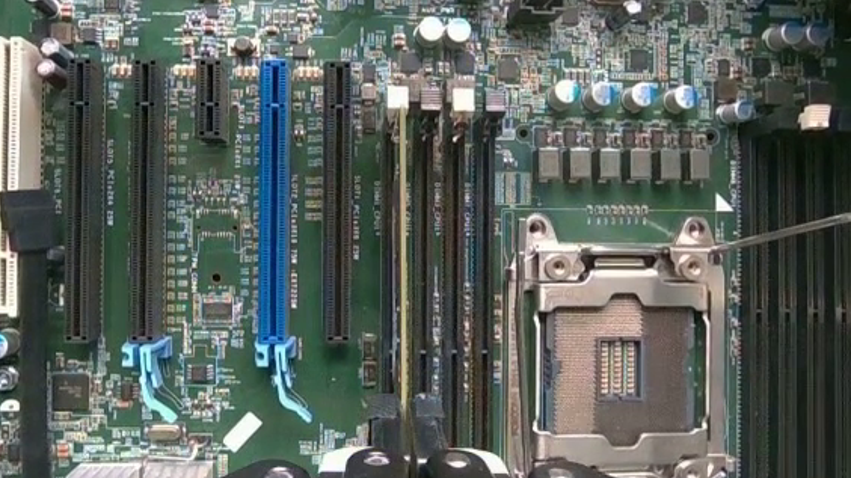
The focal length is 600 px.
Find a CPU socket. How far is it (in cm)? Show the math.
Pixel: (626, 350)
Edge pixels: (521, 364), (726, 355)
Size in pixels = sqrt((726 - 521)^2 + (364 - 355)^2) = 205 px
Real size ≈ 7.2 cm
Depth = focal length * real size / size in pixels = 600 * 7.2 / 205 = 21.1 cm
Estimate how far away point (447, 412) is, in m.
0.195
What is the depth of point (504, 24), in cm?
20.3
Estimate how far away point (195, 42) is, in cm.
19.7
